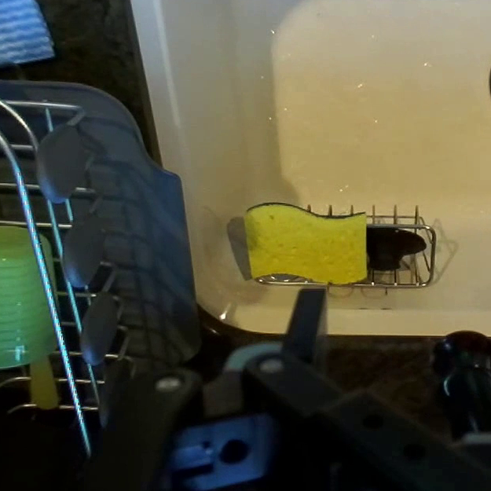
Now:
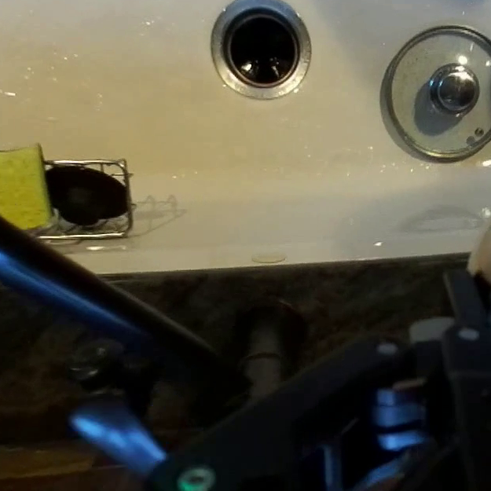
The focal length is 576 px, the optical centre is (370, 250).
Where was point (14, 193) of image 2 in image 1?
[343, 256]
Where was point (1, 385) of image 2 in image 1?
hidden
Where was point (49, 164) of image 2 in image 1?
[368, 226]
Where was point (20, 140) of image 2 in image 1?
[307, 165]
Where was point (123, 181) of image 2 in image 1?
[430, 242]
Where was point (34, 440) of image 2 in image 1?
hidden
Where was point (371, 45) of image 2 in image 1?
out of view
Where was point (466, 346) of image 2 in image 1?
on the gripper
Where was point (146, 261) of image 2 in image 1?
[455, 323]
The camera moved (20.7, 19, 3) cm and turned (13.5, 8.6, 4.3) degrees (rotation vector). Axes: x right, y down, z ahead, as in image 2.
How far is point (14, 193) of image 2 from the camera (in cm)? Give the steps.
In image 1: (343, 256)
Lens distortion: small
Without the rotation = (343, 256) rotated by (-13.5, -8.6, -4.3) degrees = (258, 402)
Disparity in x = 258 - 14 = 244 px
Pixels from centre = 258 - 370 = -112 px
Depth = (focal length * move right - pixels from centre * move ahead) / disparity = (576 * 20.7 - (-112) * 3) / 244 = (11923.2 - (-336)) / 244 = 12259.2 / 244 = 50.2 cm
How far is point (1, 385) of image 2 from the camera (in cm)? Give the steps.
In image 1: hidden, so can't triangulate
Estimated depth ~ 48.6 cm
